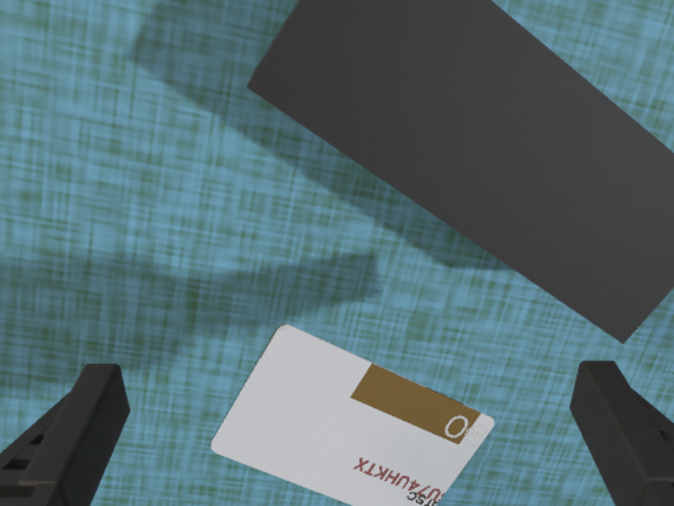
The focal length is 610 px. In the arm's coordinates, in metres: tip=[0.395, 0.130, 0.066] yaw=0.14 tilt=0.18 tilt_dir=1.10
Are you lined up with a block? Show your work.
Block: at (487, 142)
Going straight down, the gripper lands at: (327, 287)
Offset right in the image ~ 0.031 m
Offset up in the image ~ 0.053 m
Image right, in the arm's axes = (cos(yaw), sin(yaw)) = (cos(0.14), sin(0.14)) = (0.990, 0.140)
Image up, in the arm's axes = (-sin(yaw), cos(yaw)) = (-0.140, 0.990)
Move = offset right * image right + offset up * image up = 0.031 * (0.990, 0.140) + 0.053 * (-0.140, 0.990) = (0.023, 0.057) m
New position = tip + move = (0.395, 0.130) + (0.023, 0.057) = (0.418, 0.187) m
Length of the move = sqrt(0.023**2 + 0.057**2) = 0.061 m
Lined up (within 0.02 m)? 0.061 >= 0.02, so no
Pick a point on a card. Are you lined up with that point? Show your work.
Card: at (348, 426)
Going straight down, the gripper lands at: (327, 287)
Offset right in the image ~ 0.006 m
Offset up in the image ~ -0.051 m
Image right, in the arm's axes = (cos(yaw), sin(yaw)) = (cos(0.14), sin(0.14)) = (0.990, 0.140)
Image up, in the arm's axes = (-sin(yaw), cos(yaw)) = (-0.140, 0.990)
Move = offset right * image right + offset up * image up = 0.006 * (0.990, 0.140) + (-0.051) * (-0.140, 0.990) = (0.013, -0.050) m
New position = tip + move = (0.395, 0.130) + (0.013, -0.050) = (0.408, 0.080) m
Length of the move = sqrt(0.013**2 + (-0.050)**2) = 0.052 m
Lined up (within 0.02 m)? 0.052 >= 0.02, so no
